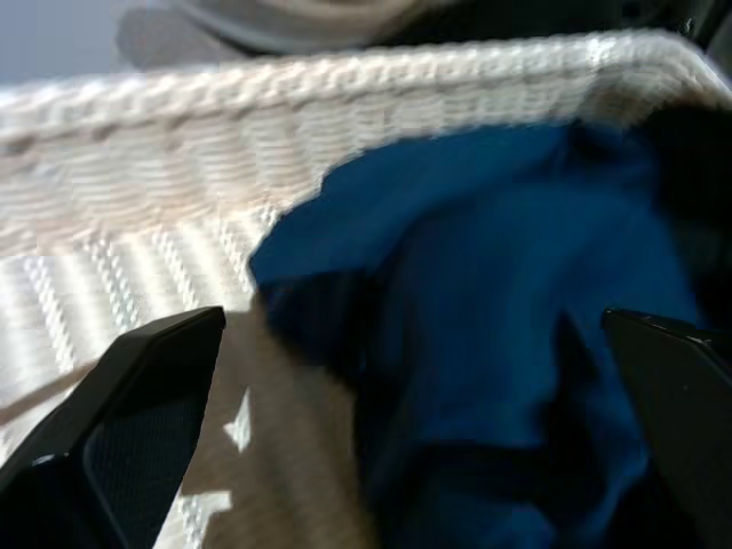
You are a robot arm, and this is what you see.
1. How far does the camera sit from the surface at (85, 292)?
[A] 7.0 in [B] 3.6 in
[A]
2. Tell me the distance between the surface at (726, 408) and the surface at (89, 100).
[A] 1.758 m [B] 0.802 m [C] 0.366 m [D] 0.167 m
[D]
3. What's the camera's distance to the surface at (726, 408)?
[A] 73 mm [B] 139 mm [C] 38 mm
[A]
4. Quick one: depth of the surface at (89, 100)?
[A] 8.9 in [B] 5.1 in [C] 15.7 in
[B]
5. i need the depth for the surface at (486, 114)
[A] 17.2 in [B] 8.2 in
[B]
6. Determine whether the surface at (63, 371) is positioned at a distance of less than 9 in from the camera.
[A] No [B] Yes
[B]
